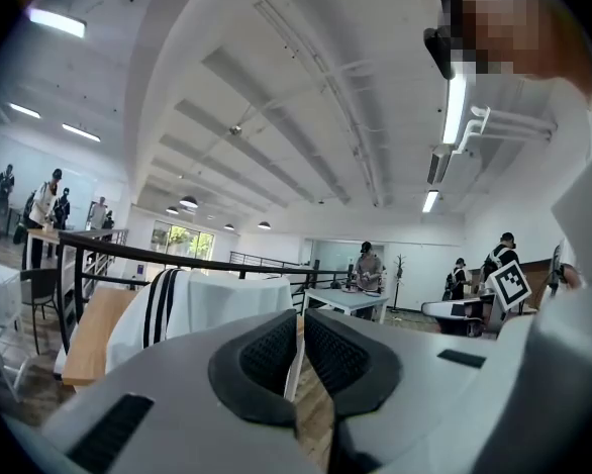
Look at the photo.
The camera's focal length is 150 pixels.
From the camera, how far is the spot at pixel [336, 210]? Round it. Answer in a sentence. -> Along the camera's viewing axis, the spot at pixel [336, 210] is 5.90 m out.
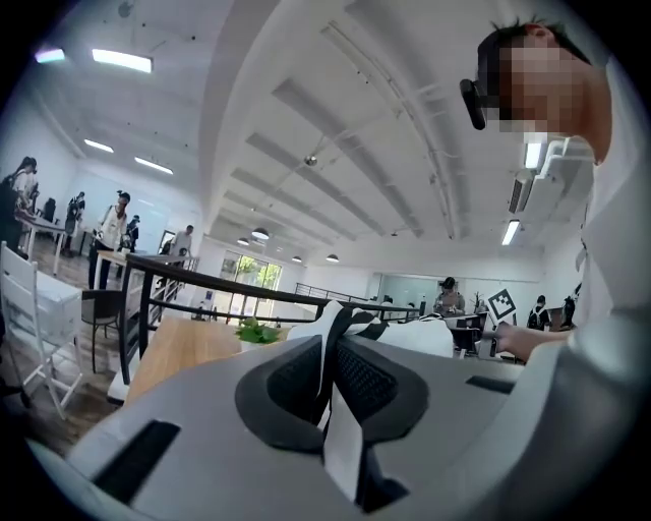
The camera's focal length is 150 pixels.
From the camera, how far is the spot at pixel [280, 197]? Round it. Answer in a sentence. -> Along the camera's viewing axis, the spot at pixel [280, 197] is 4.60 m out.
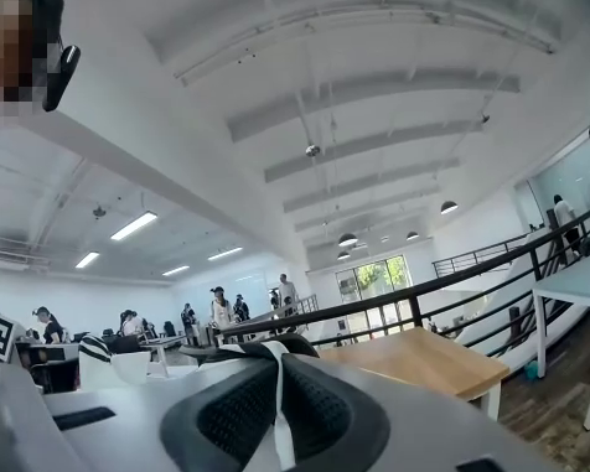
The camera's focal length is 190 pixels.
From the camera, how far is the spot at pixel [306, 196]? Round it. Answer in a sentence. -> Along the camera's viewing axis, the spot at pixel [306, 196] is 5.26 m out.
